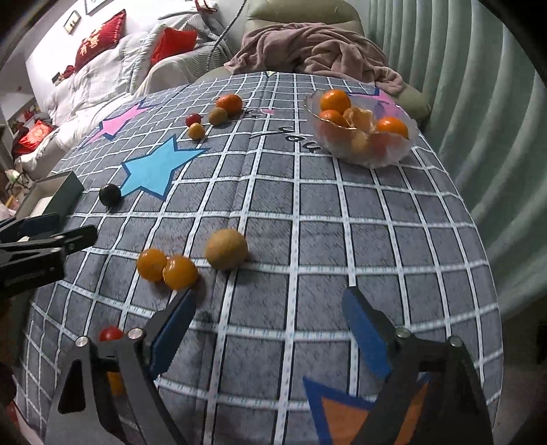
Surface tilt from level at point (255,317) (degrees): 0
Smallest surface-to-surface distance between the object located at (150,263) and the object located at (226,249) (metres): 0.029
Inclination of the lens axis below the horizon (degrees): 53
